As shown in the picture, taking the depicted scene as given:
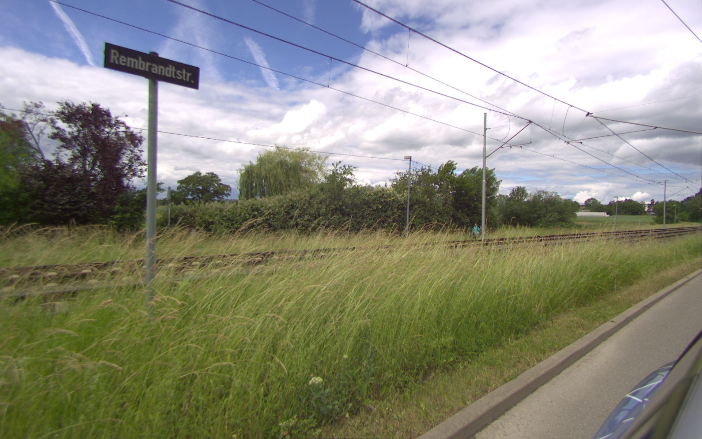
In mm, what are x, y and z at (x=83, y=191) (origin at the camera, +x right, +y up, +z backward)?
(-11936, 1061, -16472)

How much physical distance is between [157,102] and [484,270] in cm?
520

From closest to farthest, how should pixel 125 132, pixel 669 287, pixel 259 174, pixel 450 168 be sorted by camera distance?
1. pixel 669 287
2. pixel 125 132
3. pixel 450 168
4. pixel 259 174

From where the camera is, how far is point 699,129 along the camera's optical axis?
56.5 ft

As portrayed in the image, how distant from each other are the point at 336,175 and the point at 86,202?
14589mm

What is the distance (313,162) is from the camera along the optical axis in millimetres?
58970

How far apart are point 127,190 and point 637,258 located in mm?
19953

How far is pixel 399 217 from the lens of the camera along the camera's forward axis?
97.5 feet

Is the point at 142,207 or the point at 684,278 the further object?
the point at 142,207

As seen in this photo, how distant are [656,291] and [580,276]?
2.42 m

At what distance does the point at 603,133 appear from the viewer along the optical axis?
20.3 meters

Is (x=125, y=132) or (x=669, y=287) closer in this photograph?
(x=669, y=287)

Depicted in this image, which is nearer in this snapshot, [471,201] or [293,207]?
[293,207]

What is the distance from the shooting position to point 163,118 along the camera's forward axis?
328 centimetres

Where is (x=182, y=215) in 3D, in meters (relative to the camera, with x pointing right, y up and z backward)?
(-8.92, 0.00, -19.77)

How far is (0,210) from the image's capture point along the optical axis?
48.2 ft

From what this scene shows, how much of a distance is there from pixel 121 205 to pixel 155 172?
56.4 ft

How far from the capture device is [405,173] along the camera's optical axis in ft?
109

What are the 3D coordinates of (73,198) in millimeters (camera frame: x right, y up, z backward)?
(-12034, 736, -16018)

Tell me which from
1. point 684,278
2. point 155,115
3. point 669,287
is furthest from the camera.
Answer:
point 684,278

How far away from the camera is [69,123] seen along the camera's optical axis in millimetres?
16710

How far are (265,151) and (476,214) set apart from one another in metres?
36.0

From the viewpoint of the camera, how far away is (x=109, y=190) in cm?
1725
